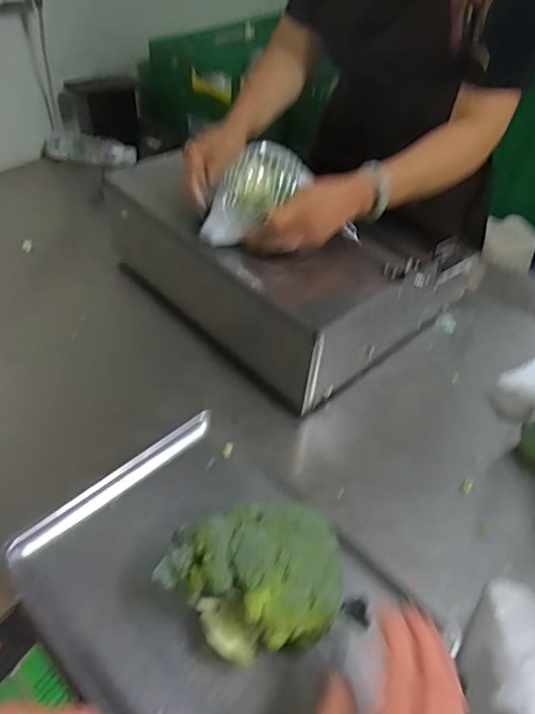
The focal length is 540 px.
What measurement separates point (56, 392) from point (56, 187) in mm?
483

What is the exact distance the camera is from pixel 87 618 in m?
0.478

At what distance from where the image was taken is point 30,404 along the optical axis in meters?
1.189

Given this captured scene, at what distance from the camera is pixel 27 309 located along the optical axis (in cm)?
116.5

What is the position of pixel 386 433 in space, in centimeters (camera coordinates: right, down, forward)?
(17.4, 11.0, 78.5)

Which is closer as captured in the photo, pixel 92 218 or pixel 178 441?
pixel 178 441

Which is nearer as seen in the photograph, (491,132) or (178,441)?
(178,441)

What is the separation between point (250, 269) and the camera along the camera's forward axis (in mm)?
807

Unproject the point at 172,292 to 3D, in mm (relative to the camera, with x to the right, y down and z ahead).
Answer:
(-171, -118, 987)

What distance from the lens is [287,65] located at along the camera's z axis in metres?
0.951

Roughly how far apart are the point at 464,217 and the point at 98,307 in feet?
2.687

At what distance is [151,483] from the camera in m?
0.574

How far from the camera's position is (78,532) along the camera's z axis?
0.537 meters

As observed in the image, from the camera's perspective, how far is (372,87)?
96.9 centimetres

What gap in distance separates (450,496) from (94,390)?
79.1cm

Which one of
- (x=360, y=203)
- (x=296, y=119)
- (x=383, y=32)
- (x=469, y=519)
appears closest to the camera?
(x=469, y=519)

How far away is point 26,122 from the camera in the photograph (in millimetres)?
1573

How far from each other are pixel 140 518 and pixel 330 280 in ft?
1.451

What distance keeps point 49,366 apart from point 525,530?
95.8cm

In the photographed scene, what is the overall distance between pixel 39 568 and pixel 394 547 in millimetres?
387

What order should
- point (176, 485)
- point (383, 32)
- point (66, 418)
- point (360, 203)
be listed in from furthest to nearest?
point (66, 418) → point (383, 32) → point (360, 203) → point (176, 485)

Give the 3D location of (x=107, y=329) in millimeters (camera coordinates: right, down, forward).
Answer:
(-337, -60, 1170)

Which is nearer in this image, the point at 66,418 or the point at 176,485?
the point at 176,485
